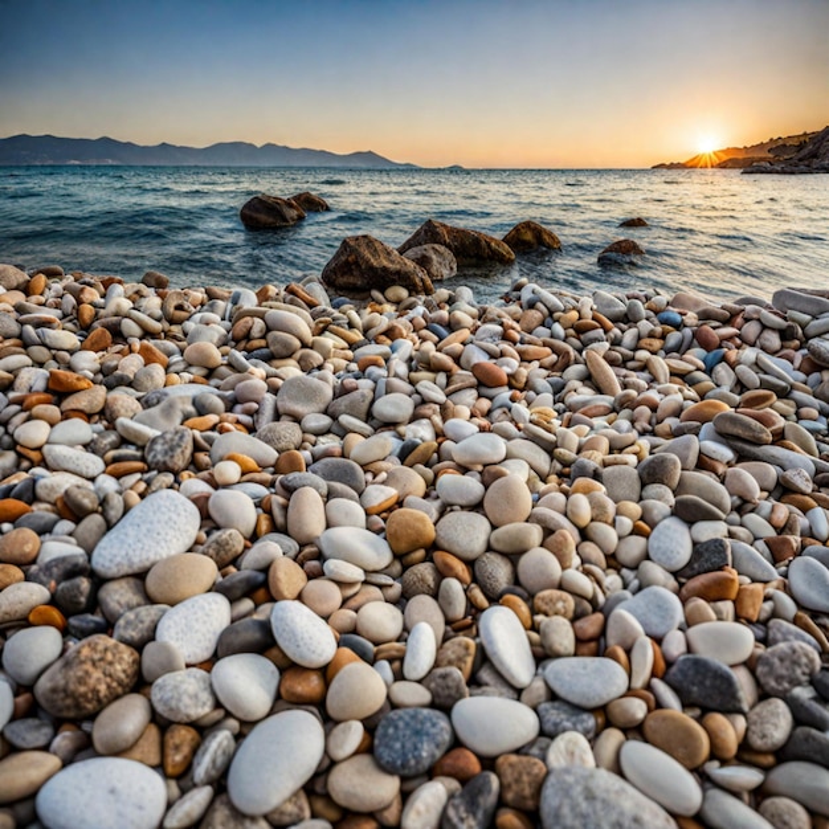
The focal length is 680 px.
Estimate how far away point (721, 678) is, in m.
0.478
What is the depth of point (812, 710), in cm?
46.4
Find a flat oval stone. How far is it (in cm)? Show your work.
Pixel: (274, 760)
Edges: (236, 807), (314, 717)
Apparent span = √((314 − 236)² + (807 − 717)²) = 119 px
Real span ≈ 7.6 cm
Distance = focal length × real span / apparent span = 680 × 7.6 / 119 = 43.4 cm
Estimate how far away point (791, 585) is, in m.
0.570
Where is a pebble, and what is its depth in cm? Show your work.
Pixel: (596, 801)
Edges: (542, 792), (673, 820)
Apparent span = √((673 − 542)² + (820 − 792)²) = 134 px
Real span ≈ 8.1 cm
Distance = focal length × real span / apparent span = 680 × 8.1 / 134 = 41.1 cm
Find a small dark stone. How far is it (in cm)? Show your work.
Pixel: (706, 685)
Edges: (670, 668), (747, 703)
Apparent span = √((747 − 670)² + (703 − 668)²) = 85 px
Real span ≈ 6.0 cm
Distance = focal length × real span / apparent span = 680 × 6.0 / 85 = 48.0 cm
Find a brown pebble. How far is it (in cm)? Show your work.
Pixel: (678, 736)
Edges: (646, 717), (707, 756)
Apparent span = √((707 − 646)² + (756 − 717)²) = 72 px
Real span ≈ 4.8 cm
Distance = focal length × real span / apparent span = 680 × 4.8 / 72 = 45.3 cm
